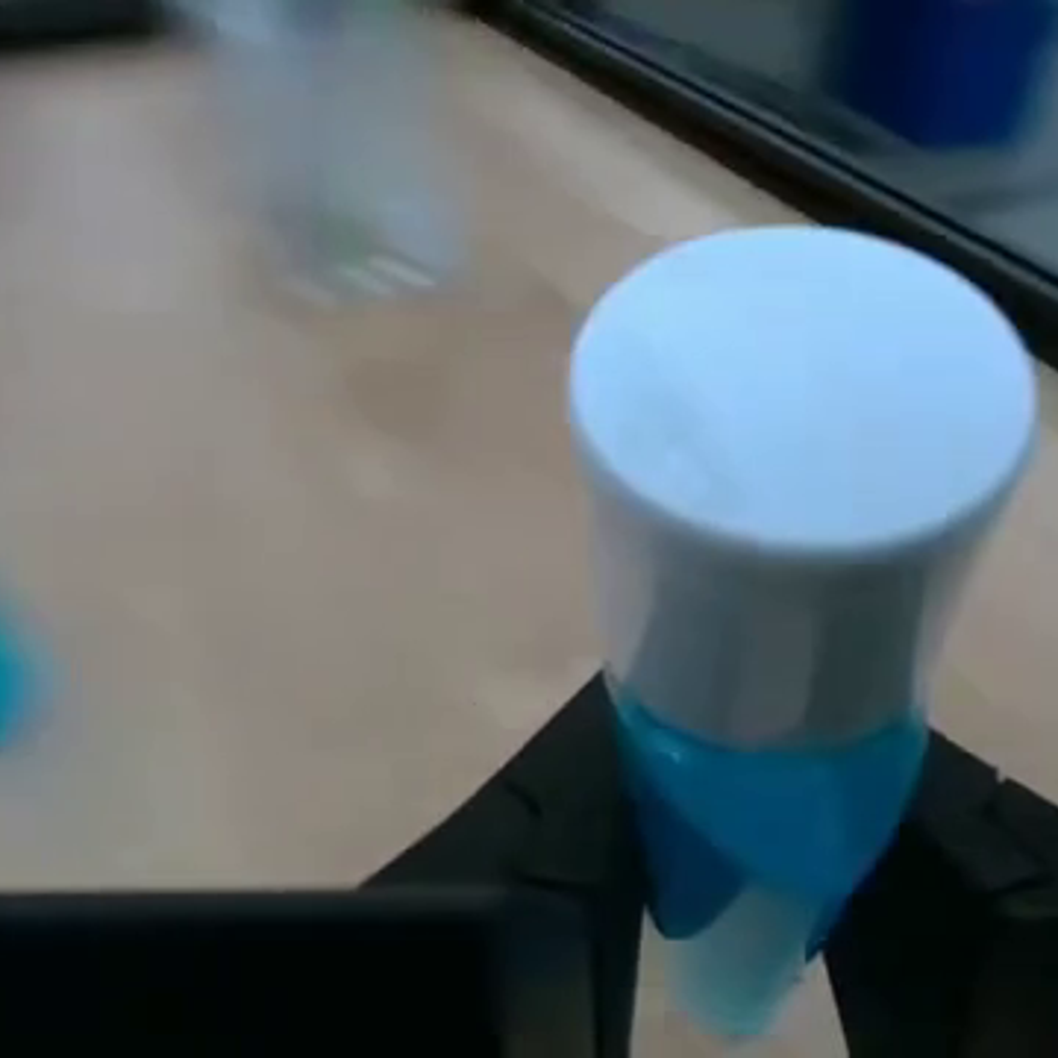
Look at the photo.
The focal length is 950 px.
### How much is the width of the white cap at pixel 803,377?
2.0 centimetres

